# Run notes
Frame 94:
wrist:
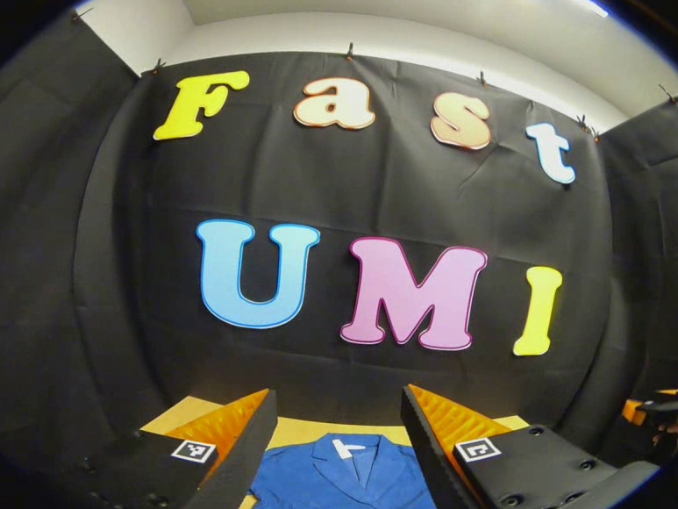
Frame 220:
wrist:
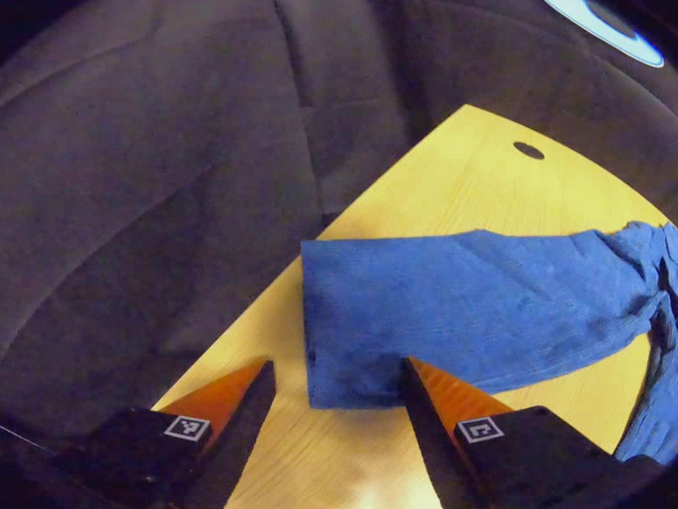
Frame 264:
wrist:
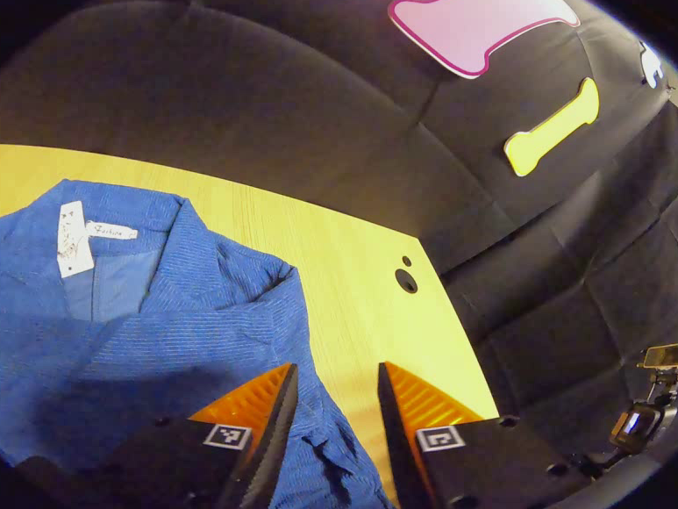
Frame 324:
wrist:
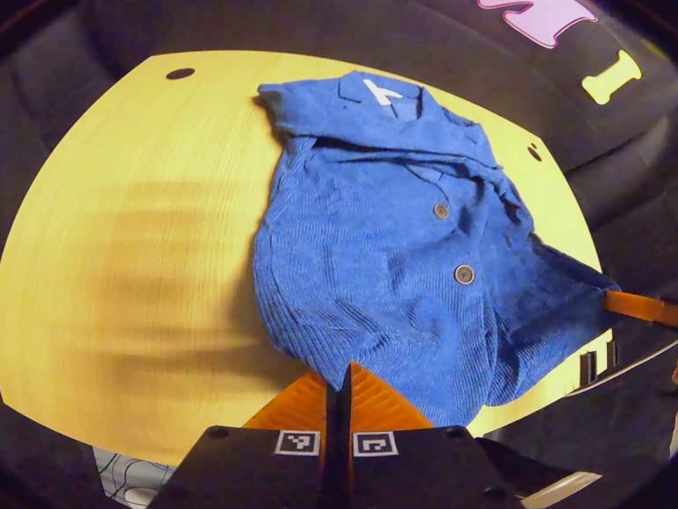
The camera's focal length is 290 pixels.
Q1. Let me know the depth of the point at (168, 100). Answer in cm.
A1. 35.8

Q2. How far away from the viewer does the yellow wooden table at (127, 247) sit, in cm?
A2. 25.5

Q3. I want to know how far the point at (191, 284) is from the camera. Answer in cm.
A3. 25.8

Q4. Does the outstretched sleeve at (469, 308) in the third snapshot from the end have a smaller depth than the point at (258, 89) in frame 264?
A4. yes

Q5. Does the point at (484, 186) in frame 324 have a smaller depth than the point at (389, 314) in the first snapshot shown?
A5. yes

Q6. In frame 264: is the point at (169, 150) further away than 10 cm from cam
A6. yes

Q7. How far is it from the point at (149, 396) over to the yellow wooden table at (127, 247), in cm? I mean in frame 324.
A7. 18.8

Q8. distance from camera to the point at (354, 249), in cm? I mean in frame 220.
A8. 21.2

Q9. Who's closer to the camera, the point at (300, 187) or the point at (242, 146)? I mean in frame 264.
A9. point at (242, 146)

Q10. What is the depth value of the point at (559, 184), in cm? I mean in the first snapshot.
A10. 71.3

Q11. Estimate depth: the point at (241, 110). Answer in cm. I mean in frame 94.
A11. 74.5

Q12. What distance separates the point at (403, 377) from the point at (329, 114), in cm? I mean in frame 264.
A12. 29.3

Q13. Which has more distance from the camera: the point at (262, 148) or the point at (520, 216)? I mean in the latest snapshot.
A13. point at (520, 216)

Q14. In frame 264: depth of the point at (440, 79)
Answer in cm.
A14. 24.6

